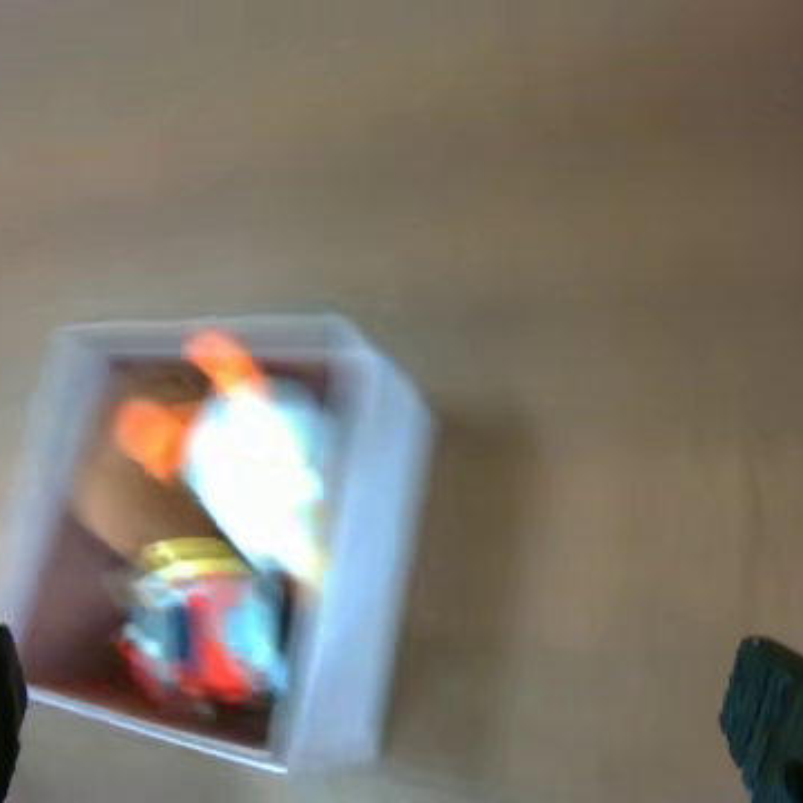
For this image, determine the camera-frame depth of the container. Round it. roughly 0.41 metres
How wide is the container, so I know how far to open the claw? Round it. roughly 0.22 metres
